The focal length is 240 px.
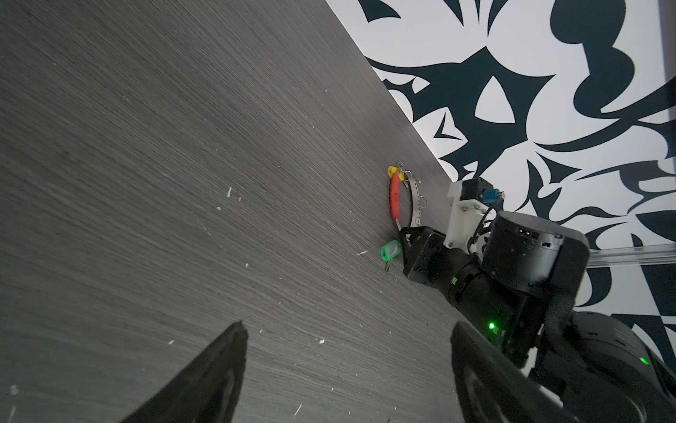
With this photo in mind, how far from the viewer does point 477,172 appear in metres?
0.639

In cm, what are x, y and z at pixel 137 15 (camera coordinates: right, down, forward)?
(-18.8, -15.5, 21.0)

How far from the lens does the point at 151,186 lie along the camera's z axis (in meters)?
0.189

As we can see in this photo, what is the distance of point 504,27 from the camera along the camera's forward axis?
0.405 metres

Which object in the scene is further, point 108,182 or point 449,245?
point 449,245

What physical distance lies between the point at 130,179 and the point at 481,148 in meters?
0.650

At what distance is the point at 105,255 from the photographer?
16.3 cm

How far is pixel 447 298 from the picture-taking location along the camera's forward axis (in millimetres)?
275

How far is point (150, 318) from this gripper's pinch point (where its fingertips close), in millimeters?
163

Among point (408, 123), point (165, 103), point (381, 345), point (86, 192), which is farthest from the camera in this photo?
point (408, 123)

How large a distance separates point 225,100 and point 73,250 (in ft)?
0.555

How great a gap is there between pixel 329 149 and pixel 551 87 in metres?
0.452

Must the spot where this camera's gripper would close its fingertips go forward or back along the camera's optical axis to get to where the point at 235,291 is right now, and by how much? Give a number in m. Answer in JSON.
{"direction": "forward", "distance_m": 0.119}

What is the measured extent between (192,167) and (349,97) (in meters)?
0.276

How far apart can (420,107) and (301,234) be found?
16.81 inches

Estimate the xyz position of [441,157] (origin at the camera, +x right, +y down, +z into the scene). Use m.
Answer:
(0.253, -0.112, 0.632)

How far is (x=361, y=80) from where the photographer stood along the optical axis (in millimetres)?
441

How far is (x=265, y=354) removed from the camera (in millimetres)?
218

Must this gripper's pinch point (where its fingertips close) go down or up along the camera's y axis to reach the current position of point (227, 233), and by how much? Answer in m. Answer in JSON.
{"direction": "up", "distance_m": 0.023}

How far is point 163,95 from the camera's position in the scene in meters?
0.210

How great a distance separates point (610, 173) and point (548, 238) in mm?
567

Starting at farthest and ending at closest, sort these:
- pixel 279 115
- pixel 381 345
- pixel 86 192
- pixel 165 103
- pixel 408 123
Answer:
pixel 408 123
pixel 381 345
pixel 279 115
pixel 165 103
pixel 86 192

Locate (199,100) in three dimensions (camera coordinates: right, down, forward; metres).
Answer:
(-0.144, -0.092, 0.230)

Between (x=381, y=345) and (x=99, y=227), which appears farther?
(x=381, y=345)

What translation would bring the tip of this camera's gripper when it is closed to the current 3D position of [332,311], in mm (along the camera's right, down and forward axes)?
(-16, 70, 185)

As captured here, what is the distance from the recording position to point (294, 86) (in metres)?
0.322
